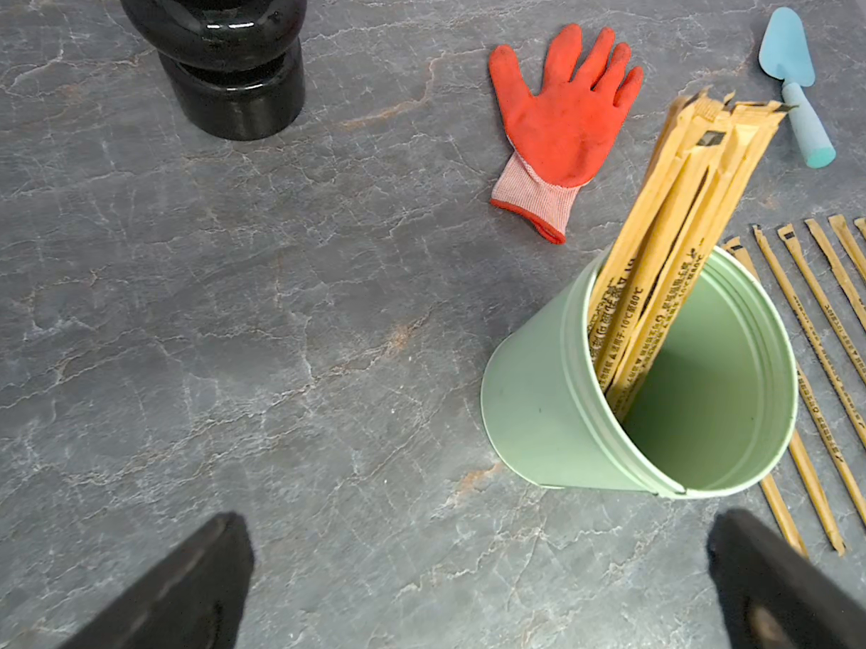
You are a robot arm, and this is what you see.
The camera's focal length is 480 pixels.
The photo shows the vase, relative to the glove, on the left.
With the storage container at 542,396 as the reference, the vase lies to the left in the picture.
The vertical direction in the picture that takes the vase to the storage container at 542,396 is down.
